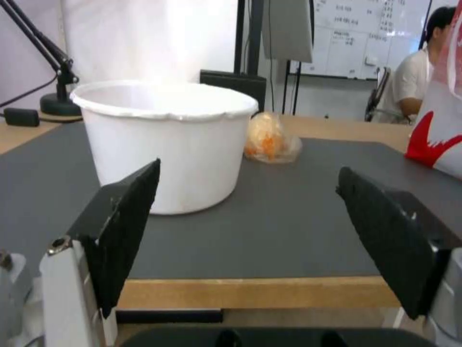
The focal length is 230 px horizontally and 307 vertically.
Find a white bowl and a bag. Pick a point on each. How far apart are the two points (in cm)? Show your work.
White bowl: at (190, 126), depth ≈ 23.6 cm
Bag: at (435, 142), depth ≈ 45.1 cm
Gap in the image plane ≈ 44.0 cm
Depth gap = 45.1 - 23.6 = 21.5 cm
Straight-line distance = √(gap in the image plane² + depth gap²) = √(44.0² + 21.5²) = 49.0 cm
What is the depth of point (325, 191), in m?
0.366
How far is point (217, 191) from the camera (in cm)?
29.7
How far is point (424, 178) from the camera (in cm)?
44.1
